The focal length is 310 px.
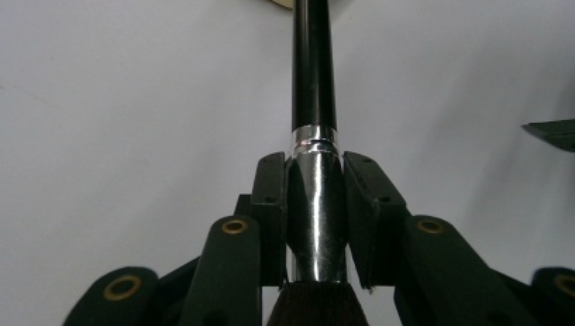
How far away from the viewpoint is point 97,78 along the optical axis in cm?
21.1

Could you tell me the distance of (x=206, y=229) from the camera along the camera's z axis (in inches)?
6.74

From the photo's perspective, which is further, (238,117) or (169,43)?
(169,43)

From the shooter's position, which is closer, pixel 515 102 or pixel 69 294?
pixel 69 294

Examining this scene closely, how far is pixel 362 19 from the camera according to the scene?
0.243m

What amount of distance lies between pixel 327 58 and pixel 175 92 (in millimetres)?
141

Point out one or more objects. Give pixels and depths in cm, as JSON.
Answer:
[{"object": "brush", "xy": [313, 196], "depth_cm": 8.5}]

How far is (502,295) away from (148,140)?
0.192m

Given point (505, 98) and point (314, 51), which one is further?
point (505, 98)

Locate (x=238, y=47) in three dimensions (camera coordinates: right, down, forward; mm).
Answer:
(-36, -86, 227)

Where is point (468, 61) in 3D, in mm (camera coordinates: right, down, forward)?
(135, -76, 229)

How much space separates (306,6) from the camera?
0.370 ft

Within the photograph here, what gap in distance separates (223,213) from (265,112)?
0.239ft

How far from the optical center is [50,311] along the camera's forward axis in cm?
15.2

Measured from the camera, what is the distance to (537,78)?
0.224 meters

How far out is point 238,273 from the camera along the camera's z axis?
0.183 ft

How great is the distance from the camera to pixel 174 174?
184 mm

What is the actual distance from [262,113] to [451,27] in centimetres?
17.0
